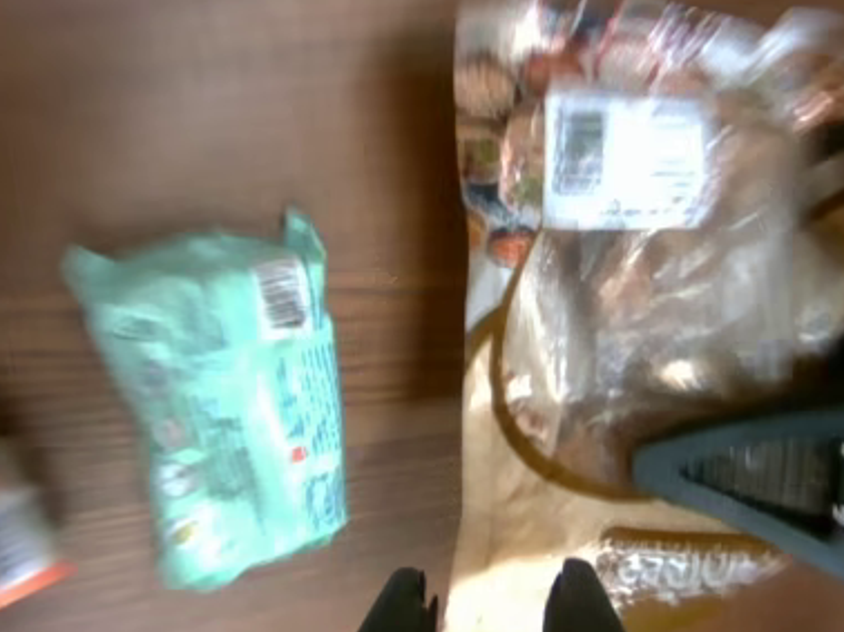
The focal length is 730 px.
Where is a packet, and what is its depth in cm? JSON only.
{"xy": [208, 322], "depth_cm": 24.0}
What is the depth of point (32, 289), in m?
0.237
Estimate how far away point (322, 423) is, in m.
0.263
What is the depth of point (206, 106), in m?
0.242
